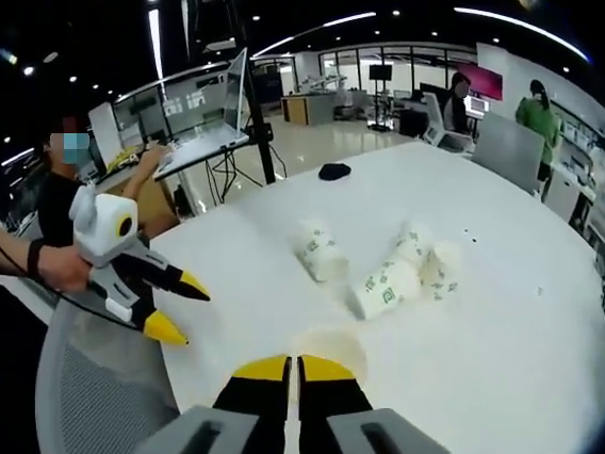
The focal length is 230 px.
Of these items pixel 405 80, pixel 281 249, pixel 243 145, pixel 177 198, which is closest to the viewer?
pixel 281 249

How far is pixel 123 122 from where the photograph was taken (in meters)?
3.99

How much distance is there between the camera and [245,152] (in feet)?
10.97

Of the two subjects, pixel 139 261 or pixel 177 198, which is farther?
pixel 177 198

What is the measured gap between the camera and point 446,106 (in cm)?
147.6

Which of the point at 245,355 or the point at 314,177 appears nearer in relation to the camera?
the point at 245,355

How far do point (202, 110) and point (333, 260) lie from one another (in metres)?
6.45

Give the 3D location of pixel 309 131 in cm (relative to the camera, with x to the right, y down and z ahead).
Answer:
(14.6, -184.9, 405.3)

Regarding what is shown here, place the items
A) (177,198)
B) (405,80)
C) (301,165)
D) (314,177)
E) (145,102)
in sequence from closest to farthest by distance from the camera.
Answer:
(314,177)
(177,198)
(301,165)
(405,80)
(145,102)

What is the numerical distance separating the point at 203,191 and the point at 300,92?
3821mm

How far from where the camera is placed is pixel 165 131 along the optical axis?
4850mm

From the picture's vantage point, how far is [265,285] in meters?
0.35

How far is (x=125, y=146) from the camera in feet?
14.11

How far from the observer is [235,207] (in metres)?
0.56

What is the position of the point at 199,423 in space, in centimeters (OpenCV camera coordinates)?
(-2.9, 5.5, 3.9)

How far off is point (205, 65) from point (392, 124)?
5034 mm

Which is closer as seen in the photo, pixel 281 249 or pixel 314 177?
pixel 281 249

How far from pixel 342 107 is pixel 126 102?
5.58 metres

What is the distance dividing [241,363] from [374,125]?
15.332ft

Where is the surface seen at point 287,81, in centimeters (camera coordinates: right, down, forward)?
(-38.5, -413.9, 535.9)

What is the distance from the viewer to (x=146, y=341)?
0.860 ft

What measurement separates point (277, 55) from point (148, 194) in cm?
561.8

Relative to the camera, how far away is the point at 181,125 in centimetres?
501.0
